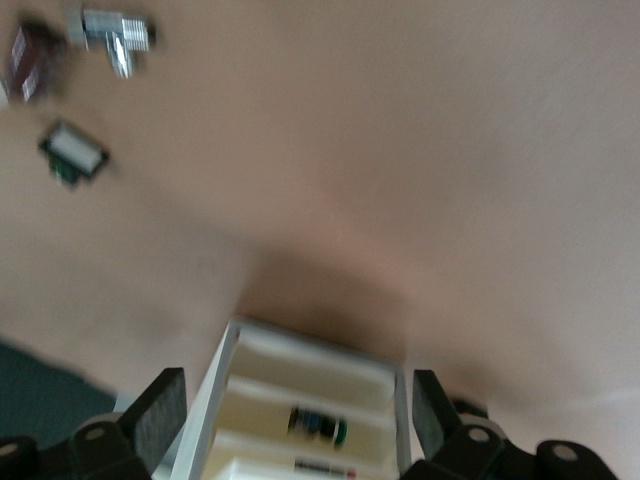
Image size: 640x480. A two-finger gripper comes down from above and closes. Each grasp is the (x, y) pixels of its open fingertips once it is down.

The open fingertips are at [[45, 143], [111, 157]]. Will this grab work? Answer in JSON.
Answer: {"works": true}

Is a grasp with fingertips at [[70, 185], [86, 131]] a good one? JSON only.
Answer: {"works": true}

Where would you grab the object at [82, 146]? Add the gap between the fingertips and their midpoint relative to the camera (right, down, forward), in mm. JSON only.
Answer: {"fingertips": [[31, 131], [116, 180]], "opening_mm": 81, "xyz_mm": [-239, -84, 372]}

